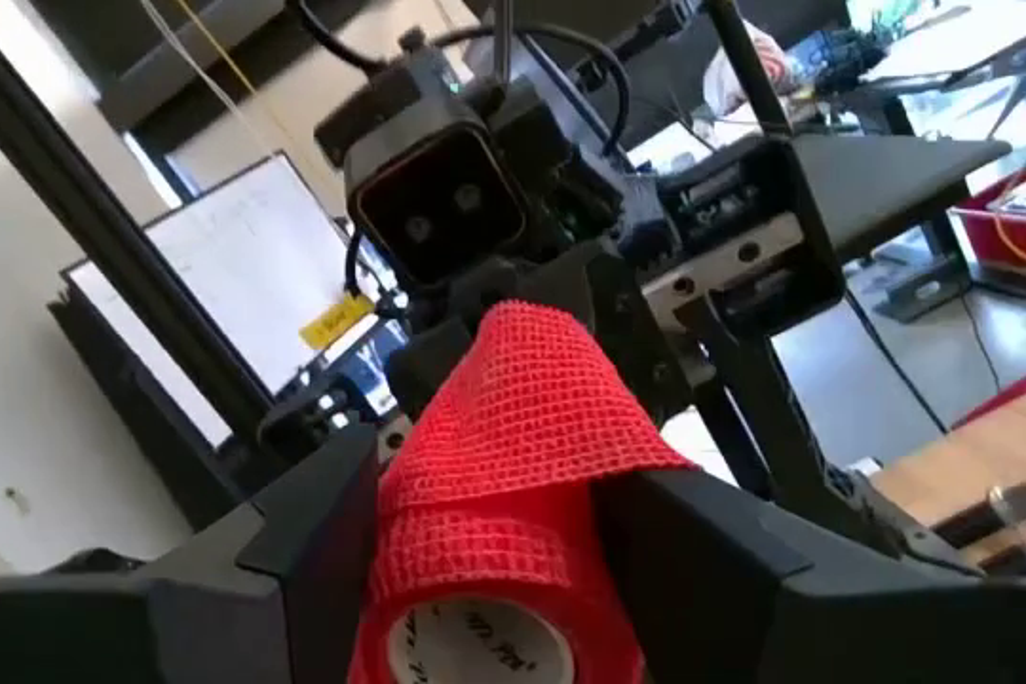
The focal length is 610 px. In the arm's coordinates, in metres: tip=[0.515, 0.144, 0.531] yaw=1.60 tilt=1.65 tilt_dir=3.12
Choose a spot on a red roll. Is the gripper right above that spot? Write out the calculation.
Red roll: pixel (506, 418)
Spot straight below the gripper: (489, 448)
Error right in the picture ≈ 0.006 m
Error up in the picture ≈ -0.006 m, ignoring height (the point only appears above the landing spot because of the viewpoint)
Picture right, in the arm's axes = (cos(yaw), sin(yaw)) = (cos(1.60), sin(1.60)) = (-0.029, 1.000)
Picture up, in the arm's axes = (-sin(yaw), cos(yaw)) = (-1.000, -0.029)
Move = error right × picture right + error up × picture up = 0.006 × (-0.029, 1.000) + (-0.006) × (-1.000, -0.029) = (0.006, 0.006) m
Goal = tip + move = (0.515, 0.144) + (0.006, 0.006) = (0.521, 0.150) m
Length of the move = √(0.006² + 0.006²) = 0.008 m
Lined up (within 0.02 m)? 0.008 < 0.02, so yes
